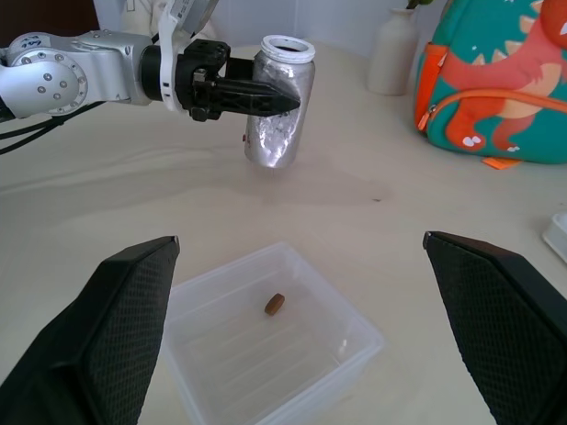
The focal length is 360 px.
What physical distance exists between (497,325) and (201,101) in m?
0.295

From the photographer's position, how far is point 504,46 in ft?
1.451

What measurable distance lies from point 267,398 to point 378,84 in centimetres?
59.0

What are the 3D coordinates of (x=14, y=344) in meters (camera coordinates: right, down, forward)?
(-0.185, 0.091, 0.243)

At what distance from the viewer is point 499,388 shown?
71 mm

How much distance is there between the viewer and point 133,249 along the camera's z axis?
86mm

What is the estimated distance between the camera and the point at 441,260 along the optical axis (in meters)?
0.096

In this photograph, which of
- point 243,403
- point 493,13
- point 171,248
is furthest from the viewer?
point 493,13

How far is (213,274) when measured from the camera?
0.945 feet

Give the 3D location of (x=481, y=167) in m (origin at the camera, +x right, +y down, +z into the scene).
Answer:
(0.257, -0.059, 0.475)

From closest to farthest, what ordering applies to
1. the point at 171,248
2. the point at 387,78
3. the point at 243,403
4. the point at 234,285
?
the point at 171,248 → the point at 243,403 → the point at 234,285 → the point at 387,78

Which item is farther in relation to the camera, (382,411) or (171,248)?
(382,411)

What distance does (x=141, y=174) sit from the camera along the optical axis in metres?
0.413

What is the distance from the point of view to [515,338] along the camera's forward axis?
67 millimetres

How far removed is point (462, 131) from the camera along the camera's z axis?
0.471 m

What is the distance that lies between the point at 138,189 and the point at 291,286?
210 mm

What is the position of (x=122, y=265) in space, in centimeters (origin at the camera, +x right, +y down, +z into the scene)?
(-3.3, 1.1, 7.4)

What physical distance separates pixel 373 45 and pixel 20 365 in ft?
2.335

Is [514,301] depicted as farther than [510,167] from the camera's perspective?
No

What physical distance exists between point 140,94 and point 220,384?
0.832 feet

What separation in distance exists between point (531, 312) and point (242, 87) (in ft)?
0.937

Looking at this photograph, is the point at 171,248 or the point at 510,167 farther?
the point at 510,167

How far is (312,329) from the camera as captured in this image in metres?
0.266
